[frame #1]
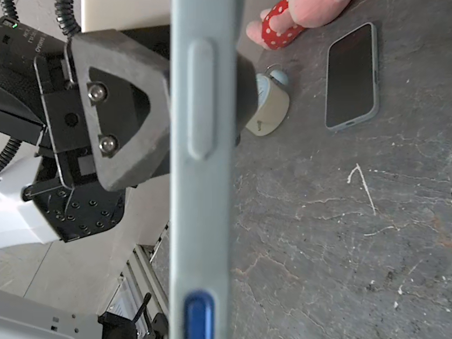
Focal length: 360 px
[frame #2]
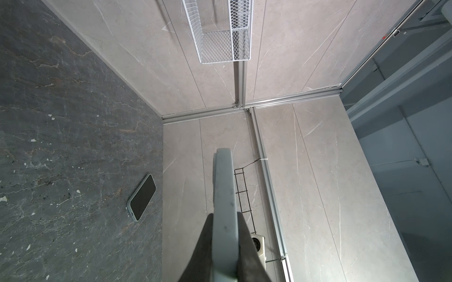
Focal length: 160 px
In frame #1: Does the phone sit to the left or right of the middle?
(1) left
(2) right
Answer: (2)
